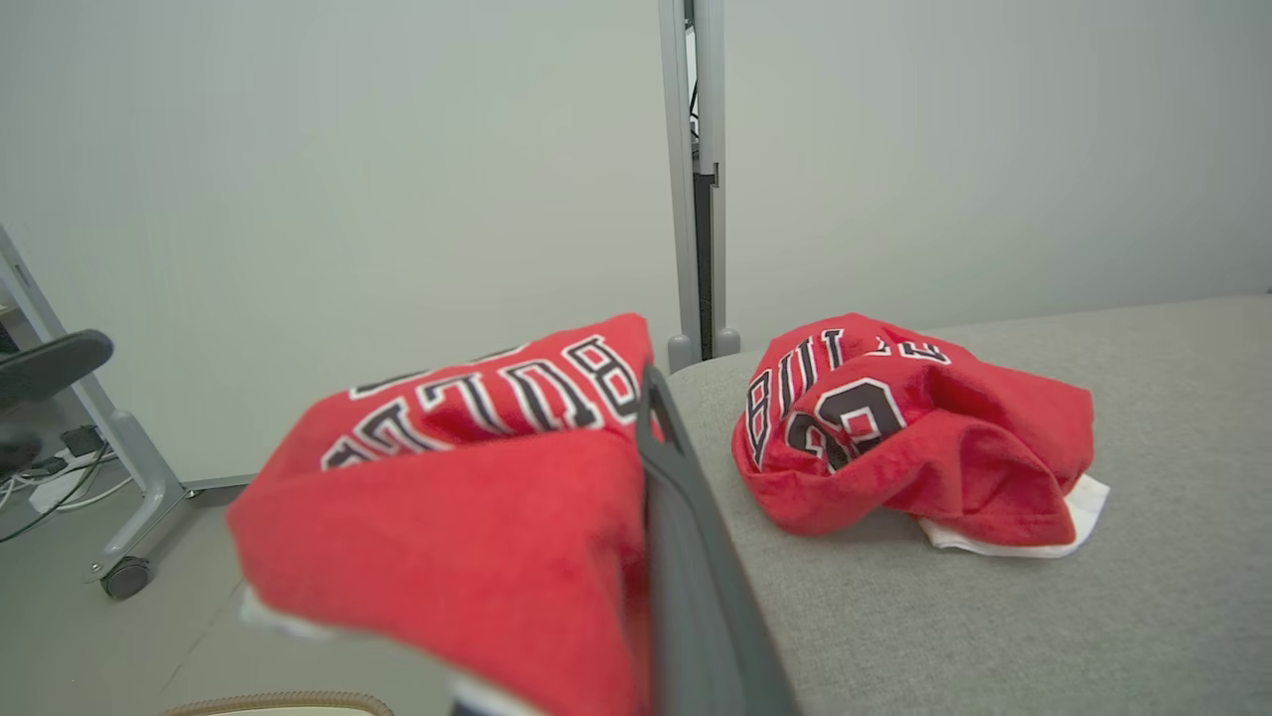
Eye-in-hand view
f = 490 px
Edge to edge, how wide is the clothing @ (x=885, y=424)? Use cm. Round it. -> Around 10 centimetres across.
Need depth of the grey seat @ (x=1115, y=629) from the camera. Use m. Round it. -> Its depth is about 0.21 metres.
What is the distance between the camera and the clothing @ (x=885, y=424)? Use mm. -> About 251 millimetres.
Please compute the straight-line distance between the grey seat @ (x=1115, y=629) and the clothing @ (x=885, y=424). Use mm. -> About 136 millimetres apart.
